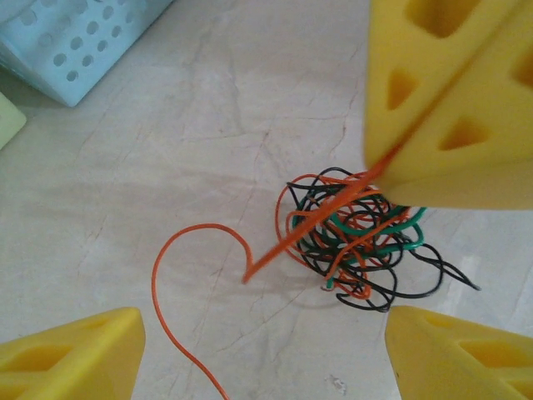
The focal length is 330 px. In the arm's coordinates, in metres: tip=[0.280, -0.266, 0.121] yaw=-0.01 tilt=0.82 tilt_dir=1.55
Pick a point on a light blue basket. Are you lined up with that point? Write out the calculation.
Light blue basket: pixel (60, 45)
Where the gripper would land if lowered vertically: (262, 325)
Gap right in the picture ≈ -0.117 m
Gap up in the picture ≈ 0.152 m
Picture right, in the arm's axes = (cos(yaw), sin(yaw)) = (cos(-0.01), sin(-0.01)) = (1.000, -0.010)
Picture up, in the arm's axes = (-sin(yaw), cos(yaw)) = (0.010, 1.000)
Move = gap right · picture right + gap up · picture up = -0.117 · (1.000, -0.010) + 0.152 · (0.010, 1.000) = (-0.115, 0.153) m
New position = tip + move = (0.280, -0.266) + (-0.115, 0.153) = (0.165, -0.113) m
Length of the move = √((-0.115)² + 0.153²) = 0.191 m
Lined up (within 0.02 m)? 0.191 ≥ 0.02, so no
